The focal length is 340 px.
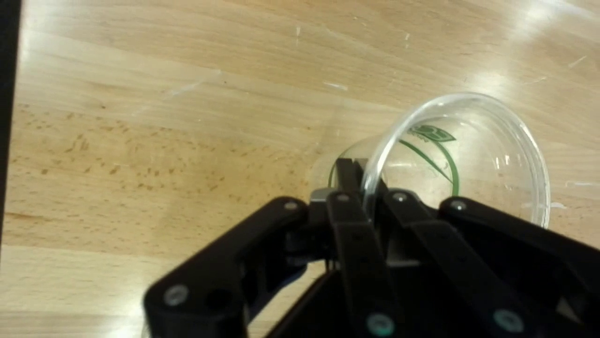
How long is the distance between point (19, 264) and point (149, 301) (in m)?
0.194

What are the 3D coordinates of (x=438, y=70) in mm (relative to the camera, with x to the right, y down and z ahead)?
(101, -71, 256)

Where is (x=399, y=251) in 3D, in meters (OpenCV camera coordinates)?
(0.033, 0.030, 0.117)

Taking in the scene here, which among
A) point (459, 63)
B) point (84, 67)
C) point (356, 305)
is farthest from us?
point (459, 63)

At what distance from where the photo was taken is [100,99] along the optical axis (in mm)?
210

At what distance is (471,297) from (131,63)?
216 mm

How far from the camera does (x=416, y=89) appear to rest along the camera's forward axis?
0.254m

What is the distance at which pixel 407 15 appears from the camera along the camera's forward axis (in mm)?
244

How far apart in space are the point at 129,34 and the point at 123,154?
7.4cm

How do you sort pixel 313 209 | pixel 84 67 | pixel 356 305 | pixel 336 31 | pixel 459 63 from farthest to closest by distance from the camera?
pixel 459 63 → pixel 336 31 → pixel 84 67 → pixel 313 209 → pixel 356 305

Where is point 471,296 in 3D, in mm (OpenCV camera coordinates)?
(38, 29, 76)

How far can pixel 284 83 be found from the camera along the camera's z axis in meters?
0.232

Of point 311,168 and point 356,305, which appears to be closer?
point 356,305

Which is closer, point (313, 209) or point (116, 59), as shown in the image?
point (313, 209)

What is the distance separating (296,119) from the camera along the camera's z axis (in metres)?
0.238

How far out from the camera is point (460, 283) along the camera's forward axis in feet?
0.263

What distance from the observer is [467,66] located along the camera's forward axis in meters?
0.260

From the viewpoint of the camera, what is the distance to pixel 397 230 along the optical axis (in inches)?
4.60

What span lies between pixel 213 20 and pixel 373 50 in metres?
0.110

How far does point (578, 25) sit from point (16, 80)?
40.2cm

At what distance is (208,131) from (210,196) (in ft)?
0.146

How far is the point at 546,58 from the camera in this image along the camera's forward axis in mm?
274

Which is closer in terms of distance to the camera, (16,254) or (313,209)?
(313,209)
